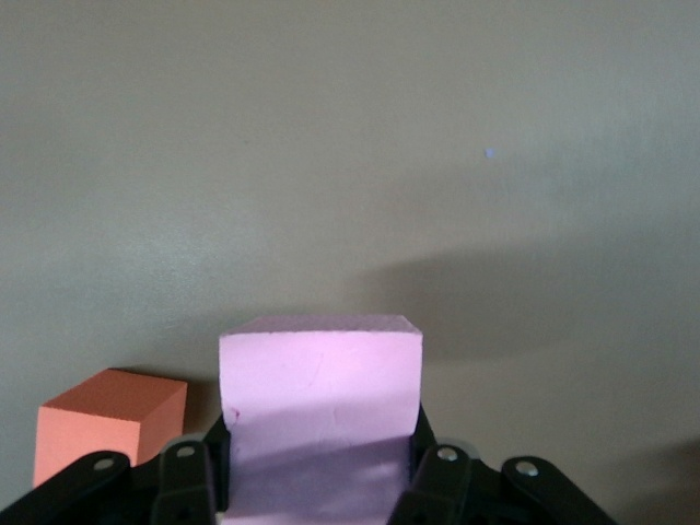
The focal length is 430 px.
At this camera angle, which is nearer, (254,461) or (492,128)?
(254,461)

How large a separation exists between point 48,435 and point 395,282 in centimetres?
22.1

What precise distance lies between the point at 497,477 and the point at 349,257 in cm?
18.2

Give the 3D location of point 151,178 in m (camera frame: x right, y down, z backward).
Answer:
(-0.133, -0.058, -0.278)

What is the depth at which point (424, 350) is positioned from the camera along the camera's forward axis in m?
0.283

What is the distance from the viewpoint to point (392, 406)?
0.123 m

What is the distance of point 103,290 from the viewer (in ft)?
0.942

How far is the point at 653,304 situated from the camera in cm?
27.3

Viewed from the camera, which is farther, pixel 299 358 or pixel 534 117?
pixel 534 117

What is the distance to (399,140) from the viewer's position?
0.269 m

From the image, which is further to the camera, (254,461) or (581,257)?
(581,257)

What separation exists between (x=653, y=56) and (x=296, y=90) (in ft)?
0.723

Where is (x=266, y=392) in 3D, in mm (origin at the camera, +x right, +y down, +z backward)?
(-25, 36, -123)

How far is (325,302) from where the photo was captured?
282mm

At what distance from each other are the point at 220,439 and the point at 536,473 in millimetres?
87

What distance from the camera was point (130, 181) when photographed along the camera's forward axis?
27.8cm

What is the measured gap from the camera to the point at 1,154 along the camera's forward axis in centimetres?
27.9
